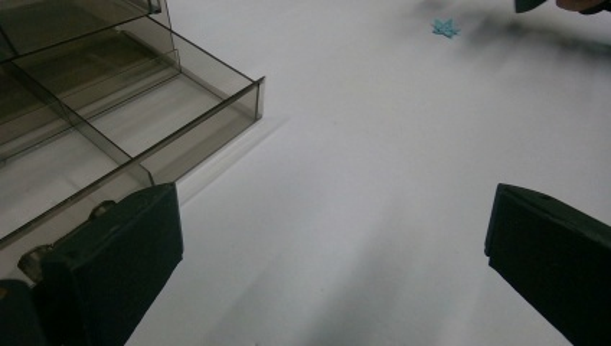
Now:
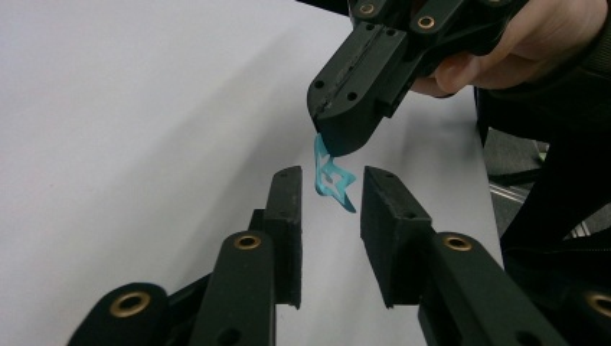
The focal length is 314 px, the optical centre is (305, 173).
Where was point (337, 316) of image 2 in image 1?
[473, 144]
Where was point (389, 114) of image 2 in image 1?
moved
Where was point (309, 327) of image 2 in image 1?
[452, 144]
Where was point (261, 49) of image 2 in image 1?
out of view
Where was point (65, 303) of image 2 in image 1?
[302, 93]
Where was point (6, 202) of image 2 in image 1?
[262, 43]
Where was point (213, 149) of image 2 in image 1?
[382, 42]
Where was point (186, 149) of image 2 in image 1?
[364, 38]
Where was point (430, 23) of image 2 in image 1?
out of view
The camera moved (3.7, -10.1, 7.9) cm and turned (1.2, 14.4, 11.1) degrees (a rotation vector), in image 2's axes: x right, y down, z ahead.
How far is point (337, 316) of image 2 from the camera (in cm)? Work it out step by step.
Match in image 1: (473, 144)
Lens distortion: small
Without the rotation = (473, 144) rotated by (-1.2, -14.4, -11.1) degrees = (375, 131)
Parallax in y = 131 - 316 = -185 px
Pixels from centre = 131 - 173 = -42 px
Depth = (focal length * move down - pixels from centre * move ahead) / parallax = (314 * (-10.1) - (-42) * 7.9) / (-185) = (-3171.4 - (-331.8)) / (-185) = -2839.6 / (-185) = 15.3 cm
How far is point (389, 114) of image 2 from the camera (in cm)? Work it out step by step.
Match in image 1: it moved, so can't triangulate
Depth by eye ~ 10.7 cm
